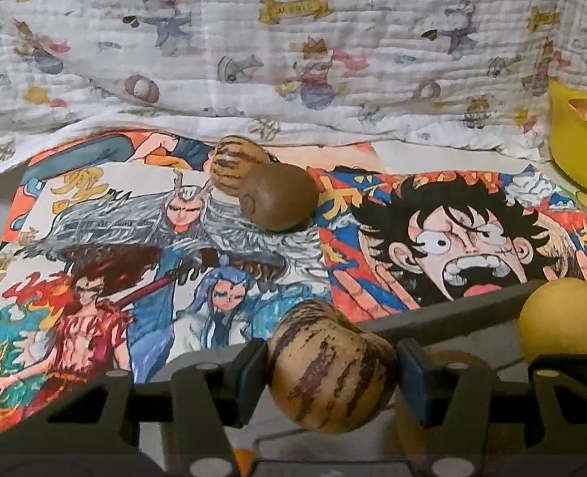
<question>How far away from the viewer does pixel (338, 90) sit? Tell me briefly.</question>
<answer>Roughly 16.5 in.</answer>
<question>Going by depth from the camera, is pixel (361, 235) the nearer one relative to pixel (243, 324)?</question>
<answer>no</answer>
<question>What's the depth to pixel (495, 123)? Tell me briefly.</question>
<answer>19.1 in.</answer>
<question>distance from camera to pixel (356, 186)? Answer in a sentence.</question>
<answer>It's 14.9 in away.</answer>
